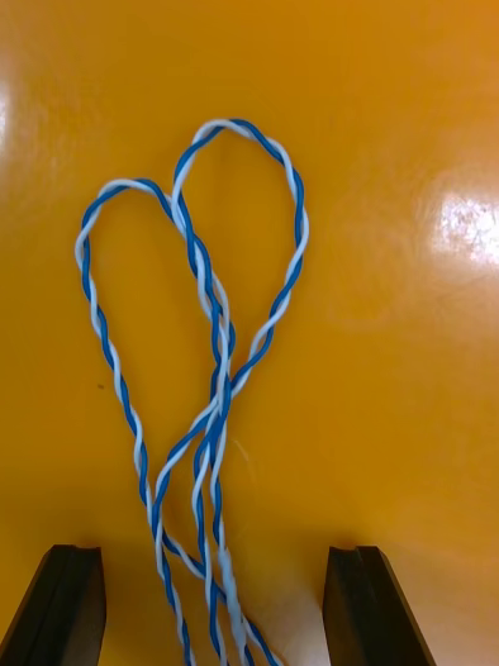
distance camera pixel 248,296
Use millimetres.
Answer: 96 millimetres
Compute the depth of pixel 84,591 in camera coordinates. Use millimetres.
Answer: 88 millimetres
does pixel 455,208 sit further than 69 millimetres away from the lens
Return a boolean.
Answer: true
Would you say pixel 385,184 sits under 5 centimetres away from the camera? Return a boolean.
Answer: false
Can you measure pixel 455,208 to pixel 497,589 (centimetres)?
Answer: 8.0 centimetres
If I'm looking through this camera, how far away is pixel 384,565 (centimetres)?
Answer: 9.7 centimetres
